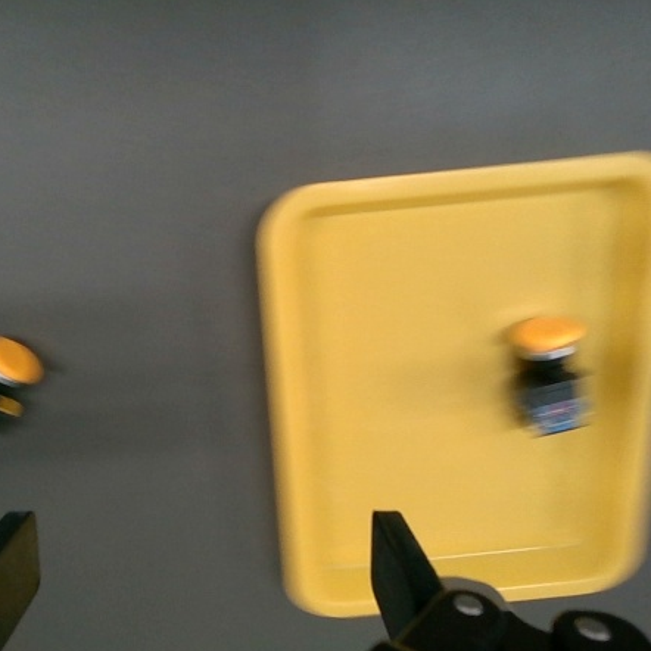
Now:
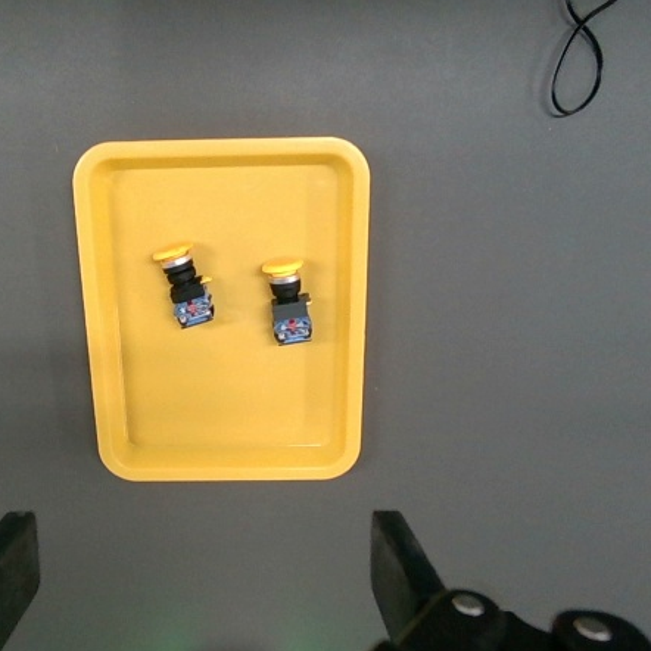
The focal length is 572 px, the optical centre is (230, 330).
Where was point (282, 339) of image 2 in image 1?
[544, 428]
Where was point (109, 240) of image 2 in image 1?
[303, 312]
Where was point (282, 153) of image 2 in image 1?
[559, 180]
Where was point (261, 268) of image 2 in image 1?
[510, 335]
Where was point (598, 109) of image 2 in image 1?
out of view
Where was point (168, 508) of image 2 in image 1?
[370, 637]
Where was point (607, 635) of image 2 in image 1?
on the gripper
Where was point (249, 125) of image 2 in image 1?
[499, 142]
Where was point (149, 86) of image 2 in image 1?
[360, 96]
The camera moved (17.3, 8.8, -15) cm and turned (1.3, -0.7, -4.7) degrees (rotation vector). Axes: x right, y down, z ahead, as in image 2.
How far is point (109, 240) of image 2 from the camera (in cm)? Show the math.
Same point in image 1: (303, 312)
Lens distortion: small
With the camera's turn undone = (303, 312) rotated by (-1.3, 0.7, 4.7) degrees = (311, 331)
Parallax in x = 311 - 109 = 202 px
Pixels from centre = 311 - 230 = 81 px
Depth = (focal length * move right - pixels from centre * move ahead) / parallax = (572 * 17.3 - 81 * (-15)) / 202 = (9895.6 - (-1215)) / 202 = 11110.6 / 202 = 55.0 cm
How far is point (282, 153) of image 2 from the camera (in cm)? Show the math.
Same point in image 1: (559, 180)
Lens distortion: small
With the camera's turn undone = (559, 180) rotated by (-1.3, 0.7, 4.7) degrees = (577, 220)
Parallax in x = 577 - 282 = 295 px
Pixels from centre = 577 - 230 = 347 px
Depth = (focal length * move right - pixels from centre * move ahead) / parallax = (572 * 17.3 - 347 * (-15)) / 295 = (9895.6 - (-5205)) / 295 = 15100.6 / 295 = 51.2 cm
